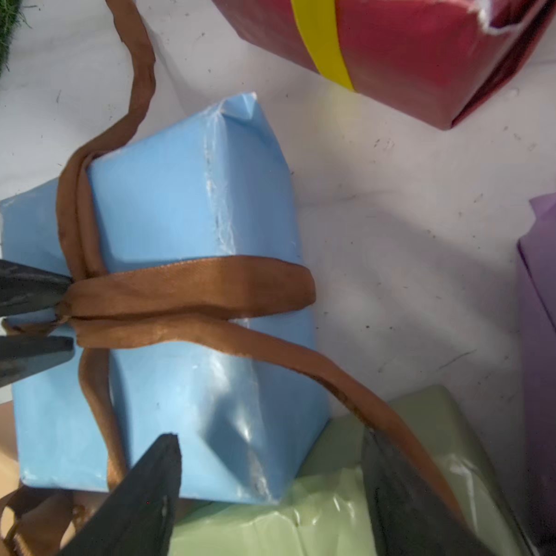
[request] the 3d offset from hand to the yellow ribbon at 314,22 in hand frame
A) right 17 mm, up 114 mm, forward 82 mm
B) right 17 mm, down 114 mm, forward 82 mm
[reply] A
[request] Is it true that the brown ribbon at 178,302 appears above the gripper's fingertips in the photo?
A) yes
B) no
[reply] A
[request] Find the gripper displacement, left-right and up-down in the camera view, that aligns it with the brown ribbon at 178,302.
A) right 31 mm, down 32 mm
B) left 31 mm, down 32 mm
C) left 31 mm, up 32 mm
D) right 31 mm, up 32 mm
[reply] C
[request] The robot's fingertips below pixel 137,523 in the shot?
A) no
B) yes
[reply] A
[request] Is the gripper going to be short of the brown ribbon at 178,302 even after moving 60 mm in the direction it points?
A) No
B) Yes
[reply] A
